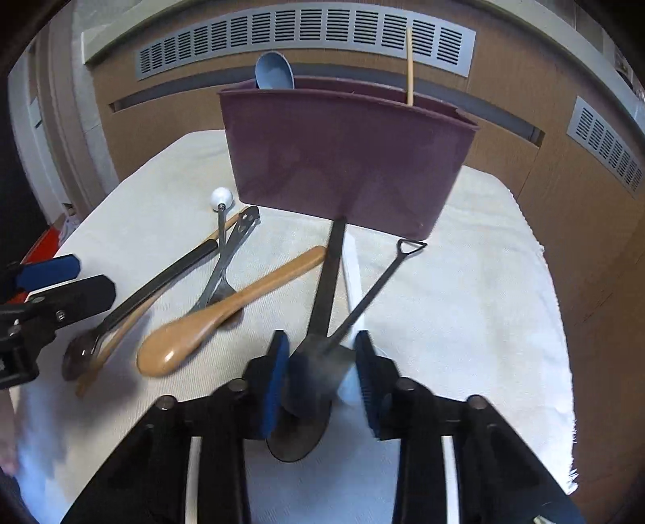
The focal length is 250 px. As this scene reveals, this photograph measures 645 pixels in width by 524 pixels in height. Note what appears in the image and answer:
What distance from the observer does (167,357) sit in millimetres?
111

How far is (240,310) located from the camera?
0.469ft

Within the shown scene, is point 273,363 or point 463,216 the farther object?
point 463,216

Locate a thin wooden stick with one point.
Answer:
(409,65)

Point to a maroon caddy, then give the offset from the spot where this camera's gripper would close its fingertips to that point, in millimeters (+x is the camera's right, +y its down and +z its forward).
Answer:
(346, 161), offset (16, -113, 26)

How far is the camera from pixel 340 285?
15.9cm

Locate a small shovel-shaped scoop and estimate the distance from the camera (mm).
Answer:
(322, 362), 109 mm

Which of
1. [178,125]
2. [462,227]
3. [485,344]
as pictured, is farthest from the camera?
[178,125]

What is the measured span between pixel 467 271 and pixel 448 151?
3.65 inches

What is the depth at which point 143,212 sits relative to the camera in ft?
0.671

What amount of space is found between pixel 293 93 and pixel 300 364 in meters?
0.155

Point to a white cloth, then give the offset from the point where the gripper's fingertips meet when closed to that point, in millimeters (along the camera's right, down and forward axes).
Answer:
(463, 290), offset (101, -24, 29)

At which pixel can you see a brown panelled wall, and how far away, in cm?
[503, 169], 28.8 cm

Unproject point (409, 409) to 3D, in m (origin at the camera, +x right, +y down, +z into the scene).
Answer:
(0.029, 0.045, 0.070)

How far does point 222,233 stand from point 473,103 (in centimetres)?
36.2

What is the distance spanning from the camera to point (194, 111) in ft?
1.105

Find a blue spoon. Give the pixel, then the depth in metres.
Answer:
(274, 72), 0.165 metres

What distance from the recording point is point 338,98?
12.2cm

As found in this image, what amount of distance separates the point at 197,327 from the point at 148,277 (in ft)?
0.238

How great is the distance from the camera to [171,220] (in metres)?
0.196

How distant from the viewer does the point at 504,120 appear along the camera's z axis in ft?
0.774

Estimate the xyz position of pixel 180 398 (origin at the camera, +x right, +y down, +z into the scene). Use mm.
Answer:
(-76, 67, 105)
